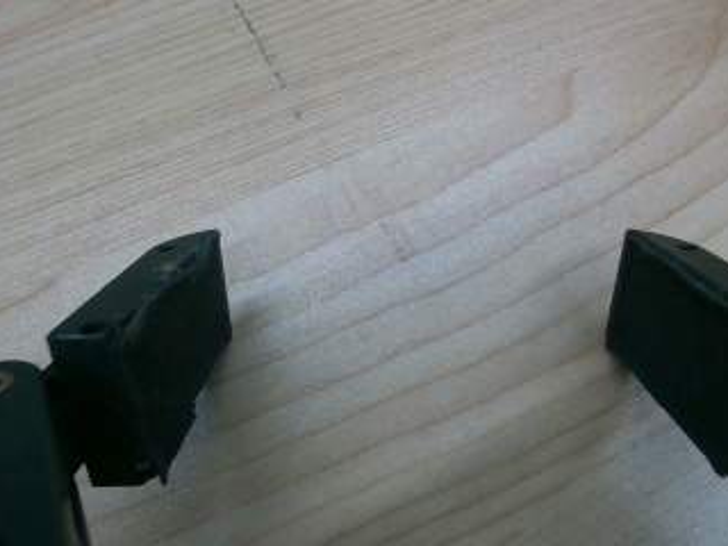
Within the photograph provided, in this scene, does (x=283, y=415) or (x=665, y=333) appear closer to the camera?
(x=665, y=333)

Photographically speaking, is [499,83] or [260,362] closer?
[260,362]

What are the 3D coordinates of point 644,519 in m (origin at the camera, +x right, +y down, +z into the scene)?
(0.050, 0.044, 0.085)

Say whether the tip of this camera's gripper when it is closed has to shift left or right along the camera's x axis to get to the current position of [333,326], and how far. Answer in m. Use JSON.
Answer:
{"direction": "left", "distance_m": 0.021}

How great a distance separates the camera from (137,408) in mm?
64

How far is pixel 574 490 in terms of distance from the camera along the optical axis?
3.45 inches

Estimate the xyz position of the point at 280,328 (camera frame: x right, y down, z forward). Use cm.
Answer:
(-1.7, 1.1, 10.2)

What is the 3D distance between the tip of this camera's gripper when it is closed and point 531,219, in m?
0.027

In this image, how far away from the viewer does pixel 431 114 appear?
124 millimetres

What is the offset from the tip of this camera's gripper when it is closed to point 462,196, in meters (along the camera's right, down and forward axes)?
(0.008, -0.020, 0.003)

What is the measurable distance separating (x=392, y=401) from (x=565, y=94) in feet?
0.298

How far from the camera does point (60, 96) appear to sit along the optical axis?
0.130 meters

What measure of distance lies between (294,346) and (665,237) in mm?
71

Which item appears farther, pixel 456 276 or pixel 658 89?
pixel 658 89

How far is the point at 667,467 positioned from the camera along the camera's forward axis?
0.089 metres

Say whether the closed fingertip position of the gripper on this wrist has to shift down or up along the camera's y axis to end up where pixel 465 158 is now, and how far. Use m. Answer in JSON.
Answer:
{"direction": "up", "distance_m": 0.030}

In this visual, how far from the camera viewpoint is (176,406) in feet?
0.238

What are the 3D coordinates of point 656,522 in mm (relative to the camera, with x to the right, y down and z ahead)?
(52, 45, 85)

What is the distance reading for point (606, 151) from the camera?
0.388 ft

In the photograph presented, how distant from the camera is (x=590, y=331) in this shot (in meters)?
0.100

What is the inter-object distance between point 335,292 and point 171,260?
0.120 ft

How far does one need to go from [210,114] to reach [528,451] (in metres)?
0.107

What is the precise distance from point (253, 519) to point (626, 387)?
75mm

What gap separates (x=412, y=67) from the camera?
13.1 centimetres

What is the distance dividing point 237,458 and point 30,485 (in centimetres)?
4.8

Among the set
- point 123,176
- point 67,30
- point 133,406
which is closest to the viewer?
point 133,406

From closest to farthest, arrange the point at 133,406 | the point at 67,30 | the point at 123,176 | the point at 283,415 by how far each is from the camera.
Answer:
the point at 133,406 → the point at 283,415 → the point at 123,176 → the point at 67,30
